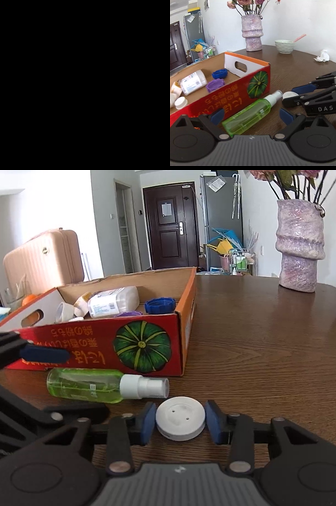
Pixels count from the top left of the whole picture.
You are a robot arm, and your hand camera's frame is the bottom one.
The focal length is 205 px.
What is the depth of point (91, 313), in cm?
34.5
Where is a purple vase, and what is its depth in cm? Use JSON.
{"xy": [301, 245], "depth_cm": 36.4}
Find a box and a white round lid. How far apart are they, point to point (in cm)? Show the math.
Box: at (136, 349), depth ≈ 19.3 cm
White round lid: at (180, 418), depth ≈ 13.7 cm
Difference in the image plane ≈ 6.5 cm
Depth difference = 19.3 − 13.7 = 5.6 cm
Straight-line distance = √(difference in the image plane² + depth difference²) = √(6.5² + 5.6²) = 8.6 cm
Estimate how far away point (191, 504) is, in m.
0.041
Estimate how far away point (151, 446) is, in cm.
14.2
